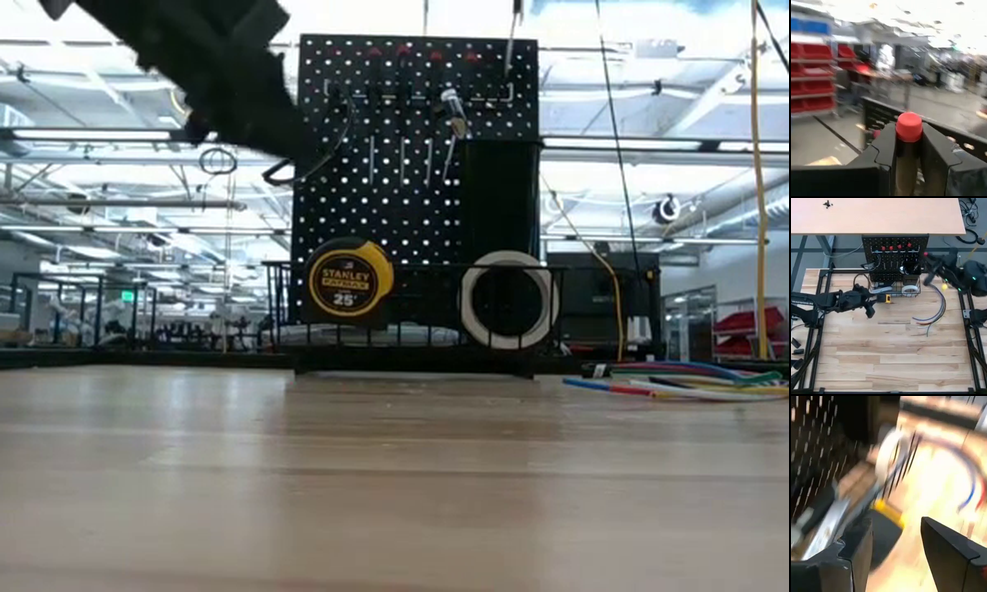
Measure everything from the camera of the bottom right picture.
the utility knife seen at x=823, y=524 L-R distance from jaws (cm): 9.9 left
forward distance from the jaw tips along the gripper's pointing direction to the utility knife seen at x=823, y=524 (cm): 14.3
